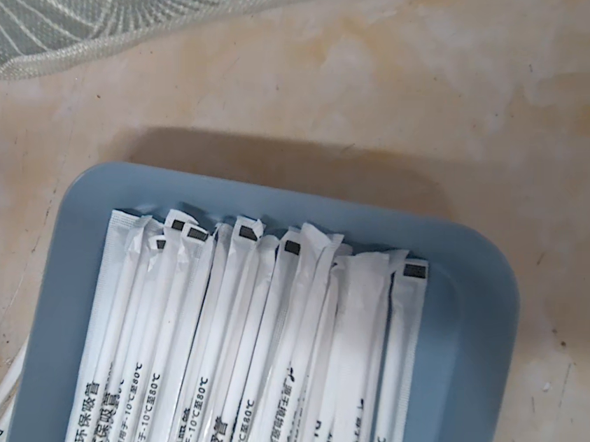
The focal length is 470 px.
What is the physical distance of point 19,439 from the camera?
189 millimetres

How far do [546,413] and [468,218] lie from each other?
80 millimetres

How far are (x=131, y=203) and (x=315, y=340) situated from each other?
10.9cm

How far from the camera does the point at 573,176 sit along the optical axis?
0.225 meters

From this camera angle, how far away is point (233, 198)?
0.207 metres

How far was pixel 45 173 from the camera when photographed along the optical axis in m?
0.253

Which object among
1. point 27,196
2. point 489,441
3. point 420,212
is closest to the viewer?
point 489,441

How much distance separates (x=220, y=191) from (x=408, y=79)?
0.102 meters

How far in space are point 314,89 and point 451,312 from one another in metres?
0.116

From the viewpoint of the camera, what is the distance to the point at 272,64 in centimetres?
25.0

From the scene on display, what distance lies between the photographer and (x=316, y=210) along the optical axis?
0.202 meters

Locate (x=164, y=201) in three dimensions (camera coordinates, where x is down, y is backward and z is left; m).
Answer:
(-0.009, -0.221, 0.063)

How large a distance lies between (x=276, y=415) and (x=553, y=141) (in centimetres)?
15.9

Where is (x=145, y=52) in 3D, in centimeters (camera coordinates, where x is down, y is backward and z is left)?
(-8.6, -26.0, 8.4)

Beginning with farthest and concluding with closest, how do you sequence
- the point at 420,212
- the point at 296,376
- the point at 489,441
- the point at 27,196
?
the point at 27,196, the point at 420,212, the point at 296,376, the point at 489,441

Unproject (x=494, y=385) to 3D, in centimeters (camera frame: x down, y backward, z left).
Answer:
(5.8, -18.5, -7.1)

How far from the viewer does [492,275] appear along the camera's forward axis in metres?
0.194

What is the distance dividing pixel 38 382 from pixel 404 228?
0.175m

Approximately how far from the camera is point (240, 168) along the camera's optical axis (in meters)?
0.242

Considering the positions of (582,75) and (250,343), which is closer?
(250,343)

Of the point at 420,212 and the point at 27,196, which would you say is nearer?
the point at 420,212

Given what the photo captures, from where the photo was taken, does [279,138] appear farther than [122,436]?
Yes

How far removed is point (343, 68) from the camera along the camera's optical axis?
9.69 inches
